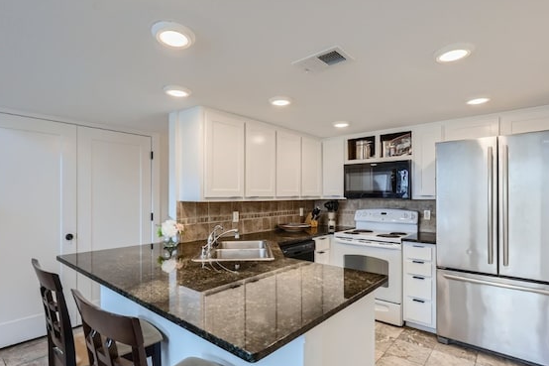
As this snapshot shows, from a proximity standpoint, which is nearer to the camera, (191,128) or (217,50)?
(217,50)

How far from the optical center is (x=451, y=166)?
2747 mm

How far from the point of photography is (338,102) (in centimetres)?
254

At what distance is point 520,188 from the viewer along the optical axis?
2.41 metres

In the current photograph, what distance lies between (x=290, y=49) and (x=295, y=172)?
2192 mm

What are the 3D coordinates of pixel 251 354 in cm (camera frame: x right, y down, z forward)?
(-7, 50, 86)

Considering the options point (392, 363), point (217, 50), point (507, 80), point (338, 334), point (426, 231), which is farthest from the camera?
point (426, 231)

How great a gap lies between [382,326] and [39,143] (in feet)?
12.9

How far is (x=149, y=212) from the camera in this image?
144 inches

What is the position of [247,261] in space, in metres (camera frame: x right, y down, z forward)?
(-0.19, 0.55, 2.07)

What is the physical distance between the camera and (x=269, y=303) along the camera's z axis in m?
1.29

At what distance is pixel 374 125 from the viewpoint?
3.39m

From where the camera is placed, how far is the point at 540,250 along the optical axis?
7.57 ft

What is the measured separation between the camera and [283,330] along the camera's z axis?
1001mm

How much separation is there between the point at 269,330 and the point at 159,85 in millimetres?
1824

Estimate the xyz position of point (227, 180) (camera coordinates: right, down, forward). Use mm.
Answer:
(-453, -27, 2855)

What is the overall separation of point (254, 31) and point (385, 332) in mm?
2990

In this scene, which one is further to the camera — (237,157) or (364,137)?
(364,137)

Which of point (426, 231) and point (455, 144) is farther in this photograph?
point (426, 231)

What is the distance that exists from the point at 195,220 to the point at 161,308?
1880 millimetres

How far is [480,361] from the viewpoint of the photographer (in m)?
2.47

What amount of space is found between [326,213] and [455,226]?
1967mm

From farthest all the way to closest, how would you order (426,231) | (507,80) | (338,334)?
(426,231)
(507,80)
(338,334)
